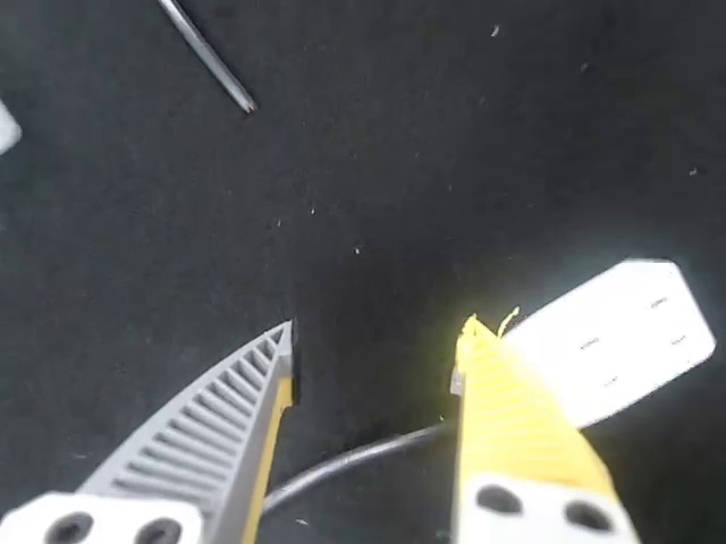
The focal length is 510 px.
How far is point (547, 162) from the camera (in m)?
0.16
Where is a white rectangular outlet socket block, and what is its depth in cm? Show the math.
Position in the image: (617, 340)
Edge pixels: (581, 284), (647, 395)
Span in pixels = √((647 - 581)² + (395 - 284)²) = 129 px
Real span ≈ 3.2 cm
Distance = focal length · real span / span in pixels = 510 · 3.2 / 129 = 12.7 cm
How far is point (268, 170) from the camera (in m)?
0.15
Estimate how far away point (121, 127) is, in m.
0.15
